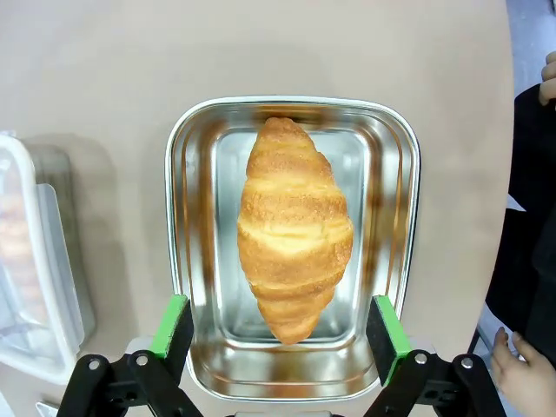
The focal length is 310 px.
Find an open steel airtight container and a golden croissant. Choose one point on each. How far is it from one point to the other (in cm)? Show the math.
Open steel airtight container: at (188, 261), depth ≈ 17.1 cm
Golden croissant: at (294, 230), depth ≈ 16.0 cm
Offset in the image plane ≈ 6.2 cm
Depth offset = 17.1 - 16.0 = 1.1 cm
Total distance = sqrt(offset in the image plane^2 + depth offset^2) = sqrt(6.2^2 + 1.1^2) = 6.3 cm
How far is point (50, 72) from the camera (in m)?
0.185
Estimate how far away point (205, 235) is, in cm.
20.0
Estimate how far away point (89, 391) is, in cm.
7.0
